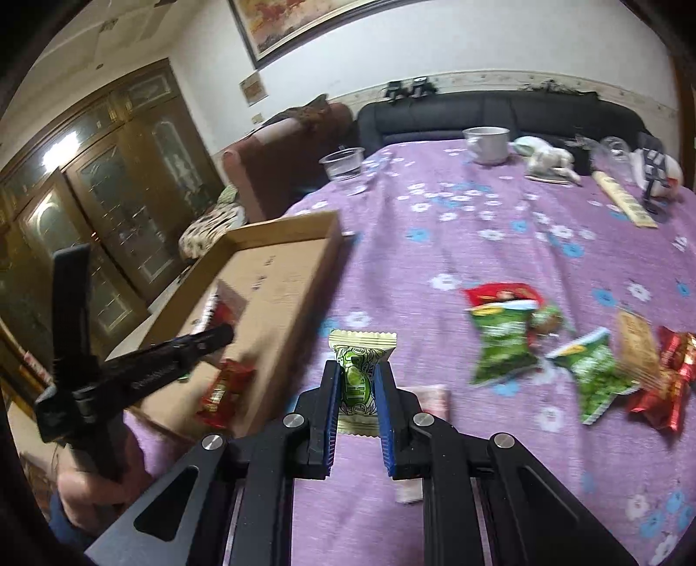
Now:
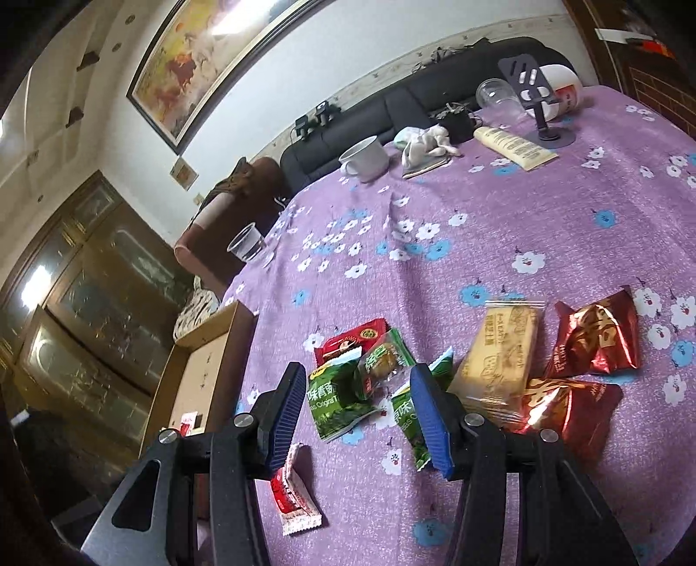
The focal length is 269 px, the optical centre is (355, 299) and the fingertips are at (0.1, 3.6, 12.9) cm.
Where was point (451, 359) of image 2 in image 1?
[607, 336]
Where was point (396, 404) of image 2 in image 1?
[567, 361]
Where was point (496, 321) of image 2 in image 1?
[629, 320]
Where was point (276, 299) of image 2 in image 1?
[385, 227]
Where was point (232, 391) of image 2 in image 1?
[319, 303]
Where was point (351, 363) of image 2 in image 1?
[527, 312]
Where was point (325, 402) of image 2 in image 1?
[509, 342]
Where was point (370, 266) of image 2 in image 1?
[506, 236]
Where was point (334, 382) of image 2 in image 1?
[523, 324]
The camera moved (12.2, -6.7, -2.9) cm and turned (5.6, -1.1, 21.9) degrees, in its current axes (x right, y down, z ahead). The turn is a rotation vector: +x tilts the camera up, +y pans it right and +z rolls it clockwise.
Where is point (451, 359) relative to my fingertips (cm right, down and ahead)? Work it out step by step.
In image 1: (607, 336)
Lens distortion: too large to triangulate
Estimated depth ≈ 15.0 cm
Right of the camera ≈ 5.7 cm
Down from the camera ≈ 3.6 cm
From the fingertips = (right, down, depth) − fingertips = (5.7, 3.6, 15.0) − (0.1, 3.6, 12.9) = (5.6, 0.0, 2.1) cm
Between the fingers? no
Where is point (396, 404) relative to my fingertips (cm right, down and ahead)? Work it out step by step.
In image 1: (567, 361)
Lens distortion: too large to triangulate
Estimated depth ≈ 15.1 cm
Right of the camera ≈ 2.4 cm
Down from the camera ≈ 6.3 cm
From the fingertips = (right, down, depth) − fingertips = (2.4, 6.3, 15.1) − (0.1, 3.6, 12.9) = (2.3, 2.7, 2.2) cm
Between the fingers? no
